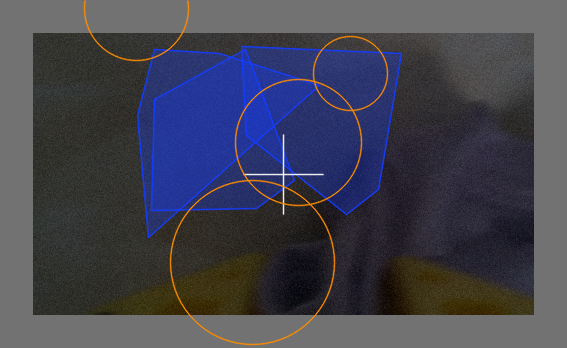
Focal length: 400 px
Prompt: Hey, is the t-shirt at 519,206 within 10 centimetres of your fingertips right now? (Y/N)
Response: Y.

